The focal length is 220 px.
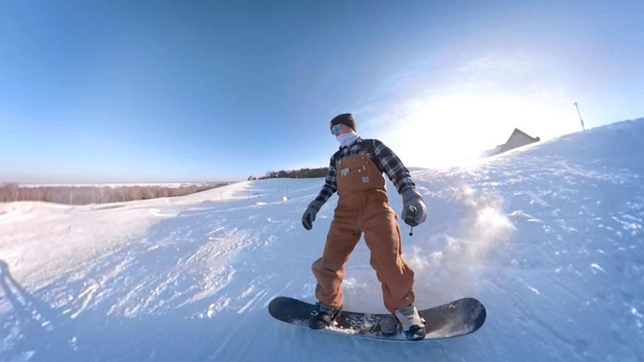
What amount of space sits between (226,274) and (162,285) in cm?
76

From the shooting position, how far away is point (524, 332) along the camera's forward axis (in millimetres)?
1545

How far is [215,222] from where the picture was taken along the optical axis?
19.0ft

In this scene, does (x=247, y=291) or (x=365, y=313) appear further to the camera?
(x=247, y=291)

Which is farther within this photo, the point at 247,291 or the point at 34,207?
the point at 34,207

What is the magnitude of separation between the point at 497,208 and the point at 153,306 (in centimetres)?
436

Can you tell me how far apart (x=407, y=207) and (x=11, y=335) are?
377 cm

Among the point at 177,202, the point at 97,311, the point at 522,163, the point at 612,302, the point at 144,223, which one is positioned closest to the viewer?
the point at 612,302

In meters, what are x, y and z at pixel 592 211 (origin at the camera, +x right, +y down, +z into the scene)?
(3.05, 0.34, 2.53)

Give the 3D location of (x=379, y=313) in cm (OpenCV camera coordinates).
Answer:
(49, 114, 193)

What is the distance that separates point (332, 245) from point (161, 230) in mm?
5165

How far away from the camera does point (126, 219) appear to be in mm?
6066

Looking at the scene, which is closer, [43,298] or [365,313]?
[365,313]

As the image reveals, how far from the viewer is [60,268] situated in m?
3.55

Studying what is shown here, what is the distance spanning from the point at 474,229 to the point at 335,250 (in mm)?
1974

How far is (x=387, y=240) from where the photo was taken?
1686 millimetres

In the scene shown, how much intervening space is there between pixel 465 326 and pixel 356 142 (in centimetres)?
167

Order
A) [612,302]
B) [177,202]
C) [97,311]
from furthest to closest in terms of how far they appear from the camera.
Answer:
[177,202] → [97,311] → [612,302]

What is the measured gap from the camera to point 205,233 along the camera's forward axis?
4852mm

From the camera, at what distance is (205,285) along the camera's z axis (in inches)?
109

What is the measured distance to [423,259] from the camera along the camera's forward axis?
2.51 metres

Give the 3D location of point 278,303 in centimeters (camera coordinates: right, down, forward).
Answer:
(-40, 114, 208)

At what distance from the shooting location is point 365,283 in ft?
7.68
